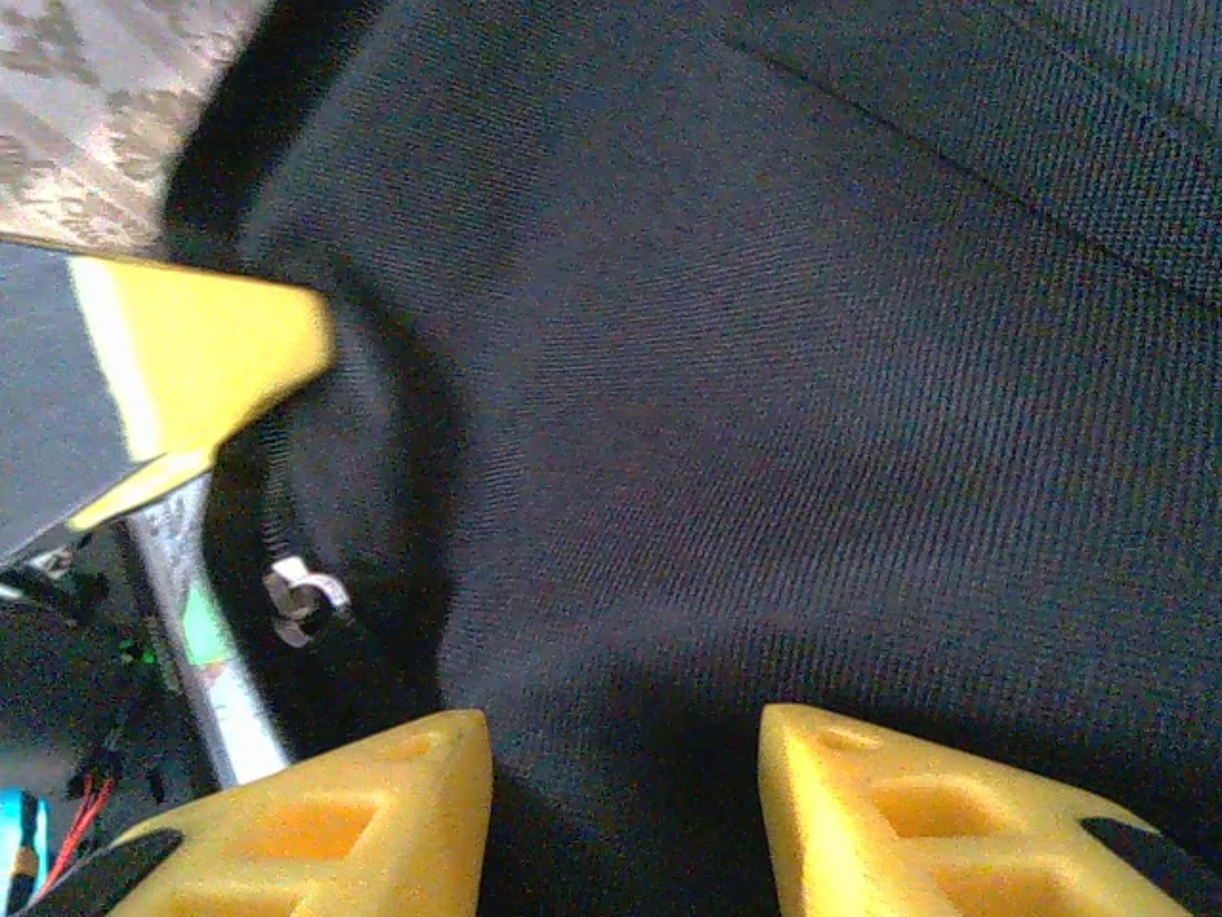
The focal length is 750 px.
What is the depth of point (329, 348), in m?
0.147
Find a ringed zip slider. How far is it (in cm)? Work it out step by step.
Position in the image: (298, 591)
Opposite edges: (275, 562), (315, 616)
Size in pixels = √((315 - 275)² + (616 - 562)²) = 67 px
Physical size ≈ 1.3 cm
Distance from the camera = focal length · physical size / size in pixels = 750 · 1.3 / 67 = 14.6 cm
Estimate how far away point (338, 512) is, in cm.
14.1
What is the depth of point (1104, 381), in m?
0.085
